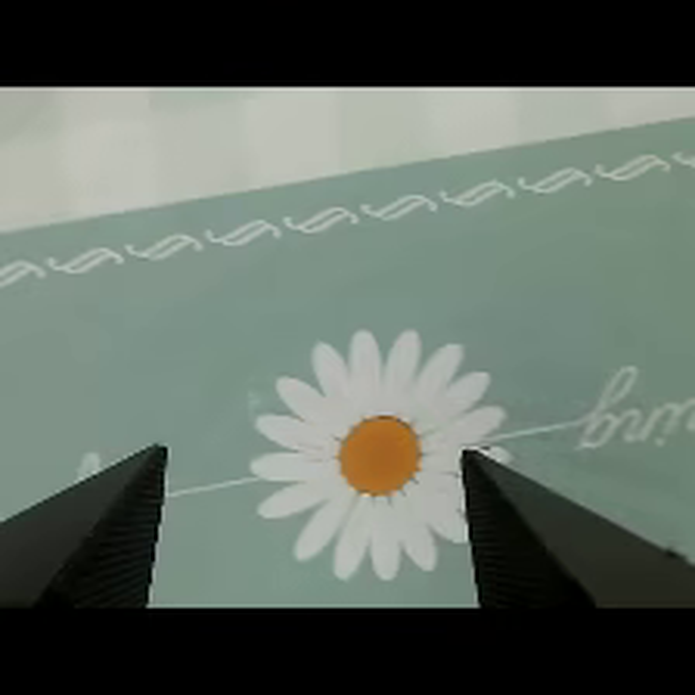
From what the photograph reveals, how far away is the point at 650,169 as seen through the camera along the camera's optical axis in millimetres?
331

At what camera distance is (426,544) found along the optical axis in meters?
0.350

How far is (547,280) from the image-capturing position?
13.28 inches

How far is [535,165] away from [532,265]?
0.044 m

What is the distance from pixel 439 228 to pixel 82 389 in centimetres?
17.4

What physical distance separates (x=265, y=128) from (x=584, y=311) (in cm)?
16.5

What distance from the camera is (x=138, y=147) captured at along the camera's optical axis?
0.319 meters

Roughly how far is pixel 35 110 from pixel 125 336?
0.102 m

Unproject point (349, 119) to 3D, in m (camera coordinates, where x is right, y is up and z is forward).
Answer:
(0.011, 0.104, 0.322)

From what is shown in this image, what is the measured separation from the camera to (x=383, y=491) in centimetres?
34.6

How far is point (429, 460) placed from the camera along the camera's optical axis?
13.61 inches

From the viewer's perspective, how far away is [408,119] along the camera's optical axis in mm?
323

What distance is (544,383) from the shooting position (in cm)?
34.4

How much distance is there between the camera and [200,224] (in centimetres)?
32.6

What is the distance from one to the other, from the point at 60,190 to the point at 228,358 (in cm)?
10.1

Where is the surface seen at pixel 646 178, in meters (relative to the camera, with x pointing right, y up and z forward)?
(0.144, 0.081, 0.332)

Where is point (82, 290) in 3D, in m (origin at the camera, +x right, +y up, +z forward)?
(-0.106, 0.030, 0.326)

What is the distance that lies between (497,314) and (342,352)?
2.85 inches
